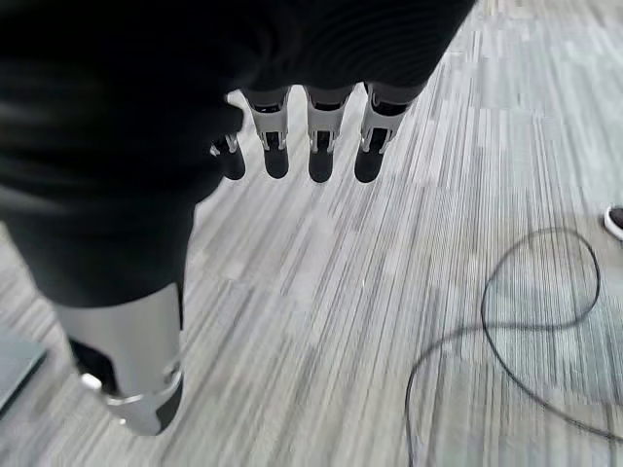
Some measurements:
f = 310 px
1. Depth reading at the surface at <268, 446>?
52.7 centimeters.
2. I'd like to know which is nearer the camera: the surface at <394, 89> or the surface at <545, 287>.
Should be the surface at <394, 89>.
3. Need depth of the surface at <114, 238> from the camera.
I'd estimate 4.7 centimeters.
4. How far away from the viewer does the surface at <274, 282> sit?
Approximately 70.3 centimeters.
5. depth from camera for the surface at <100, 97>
Depth: 4.0 centimeters.
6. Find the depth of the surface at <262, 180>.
Roughly 89.7 centimeters.
